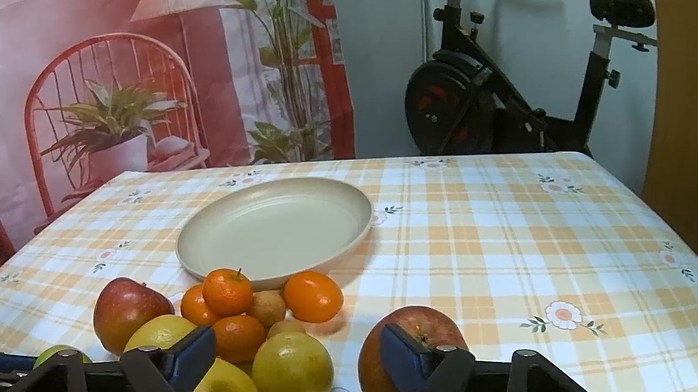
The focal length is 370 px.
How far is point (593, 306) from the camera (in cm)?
20.9
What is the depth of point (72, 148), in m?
0.668
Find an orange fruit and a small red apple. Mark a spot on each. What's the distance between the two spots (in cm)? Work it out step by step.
Orange fruit: pixel (312, 296), depth ≈ 25.3 cm
Small red apple: pixel (427, 325), depth ≈ 17.0 cm
Difference across the image ≈ 5.4 cm
Depth difference = 25.3 − 17.0 = 8.3 cm
Total distance = √(difference across the image² + depth difference²) = √(5.4² + 8.3²) = 9.9 cm
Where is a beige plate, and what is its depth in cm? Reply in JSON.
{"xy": [277, 229], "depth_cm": 38.4}
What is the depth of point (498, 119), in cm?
110.6
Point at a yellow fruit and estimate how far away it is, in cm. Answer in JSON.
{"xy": [293, 367], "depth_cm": 18.4}
